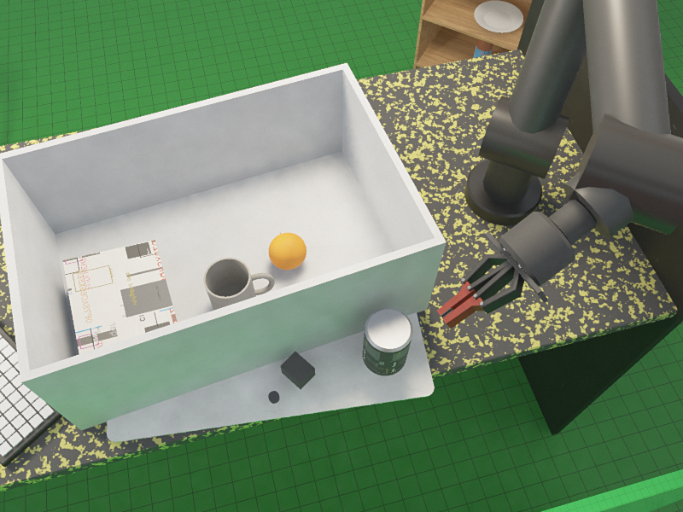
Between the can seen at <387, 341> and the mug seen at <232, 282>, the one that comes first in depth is the can.
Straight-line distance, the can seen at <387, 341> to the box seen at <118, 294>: 0.446 meters.
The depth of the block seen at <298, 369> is 1.004 meters.
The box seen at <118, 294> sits 1.022 meters from the camera.
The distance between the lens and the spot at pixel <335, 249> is 1.157 meters.
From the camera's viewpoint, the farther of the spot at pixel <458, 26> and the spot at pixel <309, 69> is the spot at pixel <309, 69>.
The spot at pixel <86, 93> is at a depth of 2.429 meters.
